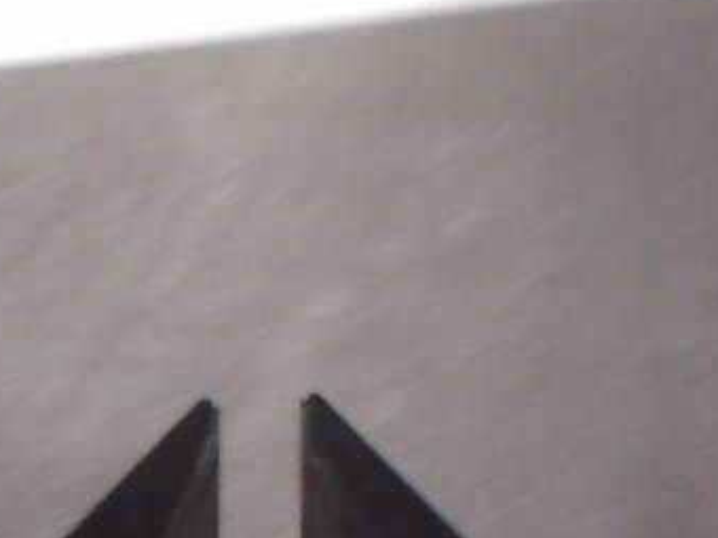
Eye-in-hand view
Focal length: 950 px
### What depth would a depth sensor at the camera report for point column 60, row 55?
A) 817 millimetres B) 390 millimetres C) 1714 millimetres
A

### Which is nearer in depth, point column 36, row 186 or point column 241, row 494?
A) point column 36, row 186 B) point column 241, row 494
B

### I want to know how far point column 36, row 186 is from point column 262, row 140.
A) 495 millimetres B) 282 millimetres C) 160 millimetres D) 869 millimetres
C

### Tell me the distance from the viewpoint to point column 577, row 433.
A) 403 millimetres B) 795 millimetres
A

